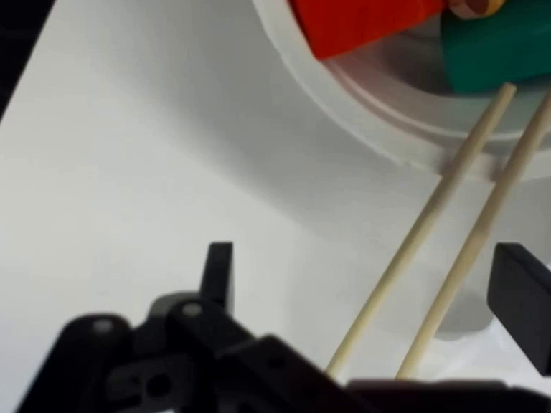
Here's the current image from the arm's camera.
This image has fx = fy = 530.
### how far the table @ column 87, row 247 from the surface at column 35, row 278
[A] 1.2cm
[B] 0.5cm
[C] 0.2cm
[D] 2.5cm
[D] 2.5cm

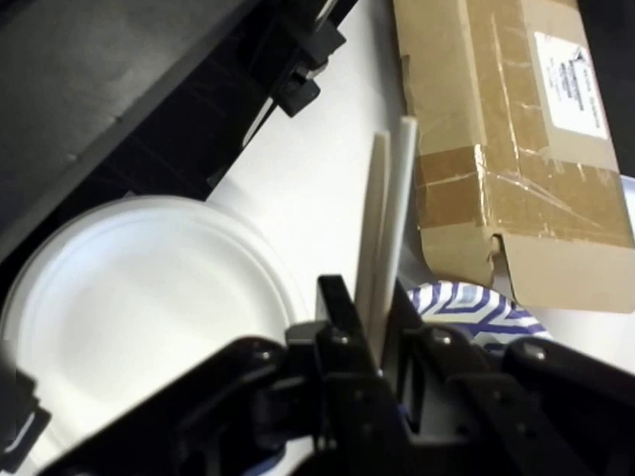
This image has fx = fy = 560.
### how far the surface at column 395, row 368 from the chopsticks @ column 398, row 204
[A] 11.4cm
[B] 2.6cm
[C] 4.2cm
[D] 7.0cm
[C] 4.2cm

